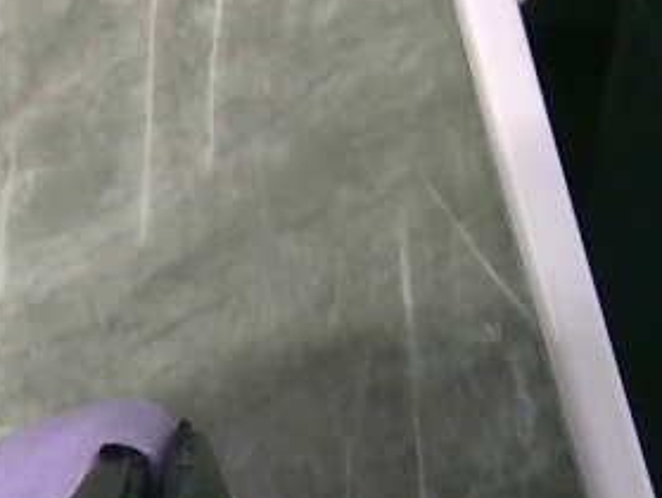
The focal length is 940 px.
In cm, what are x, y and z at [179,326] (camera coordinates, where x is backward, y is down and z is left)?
(-24.4, 2.0, 4.0)

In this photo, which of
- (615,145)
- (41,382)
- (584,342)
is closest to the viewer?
(584,342)

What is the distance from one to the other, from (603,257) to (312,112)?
88 millimetres

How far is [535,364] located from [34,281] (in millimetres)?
133

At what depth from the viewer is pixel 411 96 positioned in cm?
25.8

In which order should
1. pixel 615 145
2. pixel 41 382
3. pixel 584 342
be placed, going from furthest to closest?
pixel 41 382 → pixel 615 145 → pixel 584 342

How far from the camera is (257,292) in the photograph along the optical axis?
24.7cm

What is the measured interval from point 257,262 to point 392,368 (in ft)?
0.148

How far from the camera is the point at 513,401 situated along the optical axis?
24.9 centimetres

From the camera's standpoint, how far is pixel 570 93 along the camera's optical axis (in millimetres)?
204

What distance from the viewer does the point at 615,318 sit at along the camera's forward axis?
0.670 ft

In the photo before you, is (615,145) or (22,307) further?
(22,307)

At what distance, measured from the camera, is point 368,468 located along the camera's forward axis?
0.798 ft

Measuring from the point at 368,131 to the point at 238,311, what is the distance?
5.9 centimetres

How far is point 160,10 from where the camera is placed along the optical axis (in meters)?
0.255

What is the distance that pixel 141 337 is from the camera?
24.2 cm

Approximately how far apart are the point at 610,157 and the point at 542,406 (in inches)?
2.90

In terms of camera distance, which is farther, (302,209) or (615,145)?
(302,209)

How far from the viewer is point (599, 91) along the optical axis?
0.205 metres

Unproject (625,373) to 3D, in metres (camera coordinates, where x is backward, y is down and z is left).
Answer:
(-0.203, 0.026, -0.061)

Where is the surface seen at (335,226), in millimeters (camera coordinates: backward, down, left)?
(-251, -6, -1)

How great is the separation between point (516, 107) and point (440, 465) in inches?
4.37
